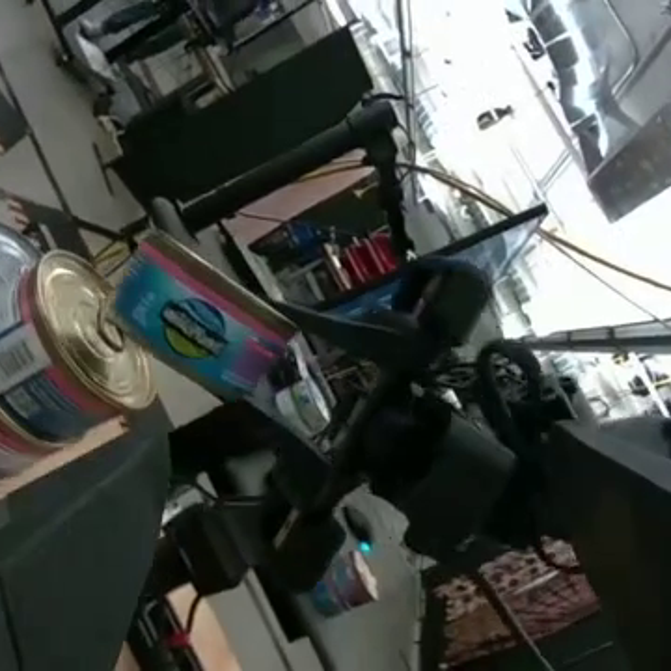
Locate the held tin with one point.
(x=200, y=325)

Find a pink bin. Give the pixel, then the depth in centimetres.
I'd need a view that shows the pink bin, and this one doesn't.

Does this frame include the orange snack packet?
No.

